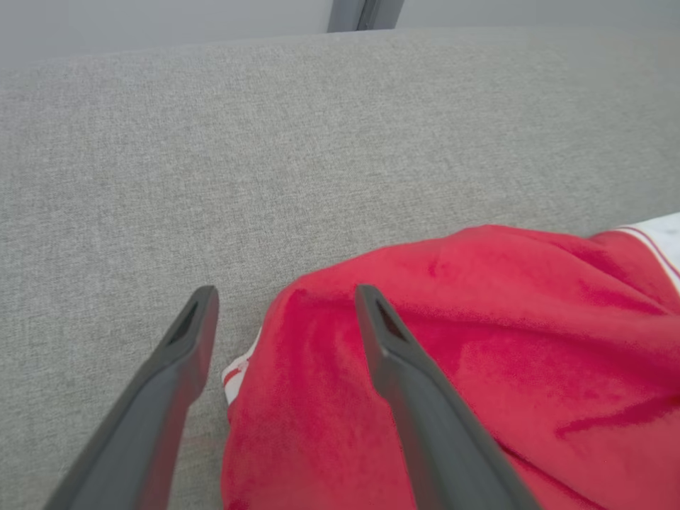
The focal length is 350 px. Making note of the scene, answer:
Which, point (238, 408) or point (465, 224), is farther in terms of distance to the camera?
point (465, 224)

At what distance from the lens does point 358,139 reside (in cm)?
20.9

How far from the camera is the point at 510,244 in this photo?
152 mm

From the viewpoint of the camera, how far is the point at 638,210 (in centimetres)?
23.2

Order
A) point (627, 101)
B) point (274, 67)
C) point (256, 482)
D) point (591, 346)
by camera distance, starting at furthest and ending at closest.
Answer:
1. point (627, 101)
2. point (274, 67)
3. point (591, 346)
4. point (256, 482)

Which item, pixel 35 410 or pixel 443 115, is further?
pixel 443 115

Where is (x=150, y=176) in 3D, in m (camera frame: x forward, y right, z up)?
(0.172, -0.098, 0.042)

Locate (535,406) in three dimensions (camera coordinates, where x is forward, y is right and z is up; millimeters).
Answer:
(141, 76, -60)

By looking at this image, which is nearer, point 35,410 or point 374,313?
point 374,313

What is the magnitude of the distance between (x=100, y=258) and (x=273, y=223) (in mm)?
84

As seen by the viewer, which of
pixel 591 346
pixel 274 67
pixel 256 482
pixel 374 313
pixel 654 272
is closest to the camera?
pixel 374 313

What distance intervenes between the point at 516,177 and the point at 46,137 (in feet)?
0.880

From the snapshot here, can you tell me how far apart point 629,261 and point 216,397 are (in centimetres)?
19.4

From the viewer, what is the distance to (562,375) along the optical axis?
0.479ft

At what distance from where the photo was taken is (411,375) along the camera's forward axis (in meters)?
0.073

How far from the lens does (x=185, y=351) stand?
7.4 cm

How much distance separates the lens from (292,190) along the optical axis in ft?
0.607

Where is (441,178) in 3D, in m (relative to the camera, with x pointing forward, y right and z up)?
(0.208, 0.057, 0.043)

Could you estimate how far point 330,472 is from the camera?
12.1 centimetres

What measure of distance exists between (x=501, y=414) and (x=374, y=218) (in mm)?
104

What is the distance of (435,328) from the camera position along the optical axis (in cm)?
14.3

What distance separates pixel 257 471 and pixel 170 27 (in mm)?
583

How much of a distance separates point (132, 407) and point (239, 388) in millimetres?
68
